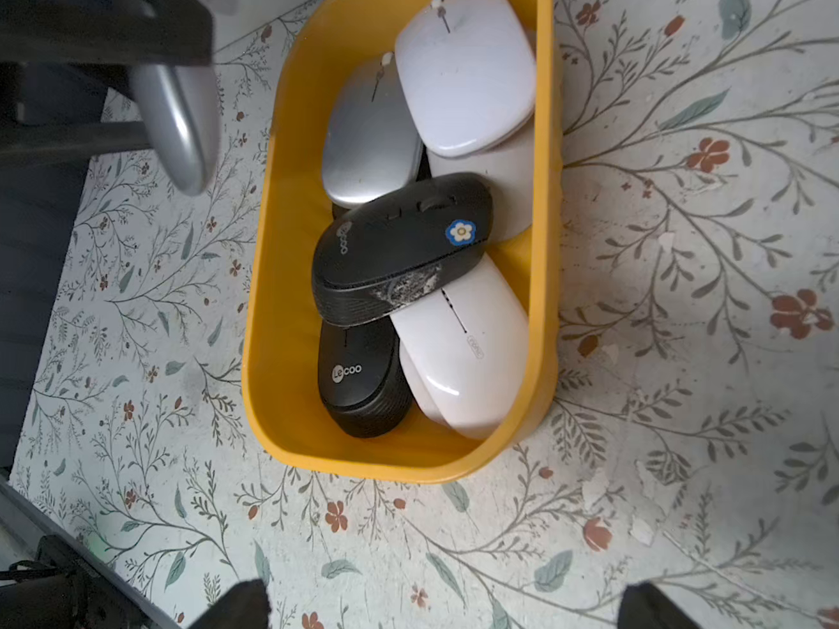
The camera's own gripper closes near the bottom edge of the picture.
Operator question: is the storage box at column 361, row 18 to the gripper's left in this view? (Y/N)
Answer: Y.
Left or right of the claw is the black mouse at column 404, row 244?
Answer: Going by the photo, left.
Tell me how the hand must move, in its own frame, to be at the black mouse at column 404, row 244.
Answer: The gripper should go 2.0 cm left, 4.7 cm up and 12.5 cm forward.
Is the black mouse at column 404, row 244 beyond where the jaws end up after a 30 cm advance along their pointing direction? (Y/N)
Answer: N.
